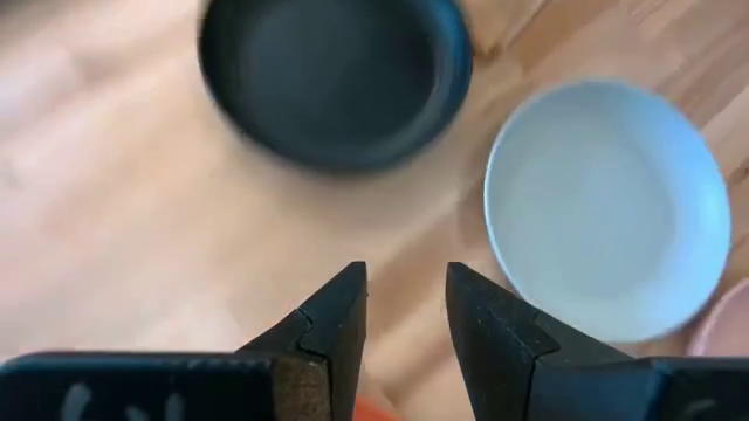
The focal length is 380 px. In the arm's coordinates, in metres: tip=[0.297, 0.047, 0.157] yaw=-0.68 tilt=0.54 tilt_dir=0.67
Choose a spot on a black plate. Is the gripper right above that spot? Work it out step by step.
Black plate: pixel (336, 75)
Where the gripper would land: (362, 281)
Error right in the picture ~ -0.021 m
Error up in the picture ~ 0.154 m
Picture right, in the arm's axes = (cos(yaw), sin(yaw)) = (cos(-0.68), sin(-0.68)) = (0.778, -0.629)
Picture up, in the arm's axes = (-sin(yaw), cos(yaw)) = (0.629, 0.778)
Move = error right * picture right + error up * picture up = -0.021 * (0.778, -0.629) + 0.154 * (0.629, 0.778) = (0.081, 0.133) m
Target = tip + move = (0.297, 0.047) + (0.081, 0.133) = (0.378, 0.180) m
Length of the move = sqrt(0.081**2 + 0.133**2) = 0.156 m
Lined up (within 0.02 m)? 0.156 >= 0.02, so no
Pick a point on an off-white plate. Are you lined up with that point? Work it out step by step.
Off-white plate: pixel (606, 212)
Where the gripper would land: (362, 281)
Error right in the picture ~ 0.197 m
Error up in the picture ~ 0.054 m
Picture right, in the arm's axes = (cos(yaw), sin(yaw)) = (cos(-0.68), sin(-0.68)) = (0.778, -0.629)
Picture up, in the arm's axes = (-sin(yaw), cos(yaw)) = (0.629, 0.778)
Move = error right * picture right + error up * picture up = 0.197 * (0.778, -0.629) + 0.054 * (0.629, 0.778) = (0.187, -0.082) m
Target = tip + move = (0.297, 0.047) + (0.187, -0.082) = (0.484, -0.035) m
Length of the move = sqrt(0.187**2 + (-0.082)**2) = 0.204 m
Lined up (within 0.02 m)? 0.204 >= 0.02, so no
